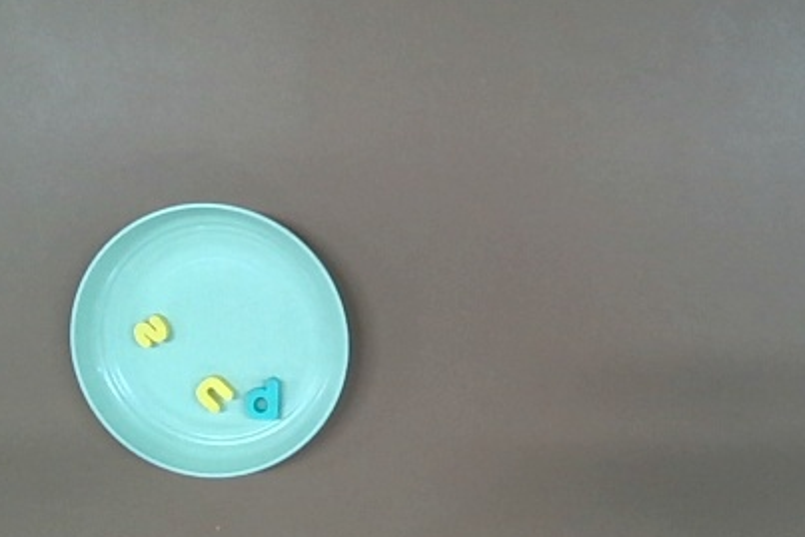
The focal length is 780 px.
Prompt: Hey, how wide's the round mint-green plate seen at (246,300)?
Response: 7.8 in.

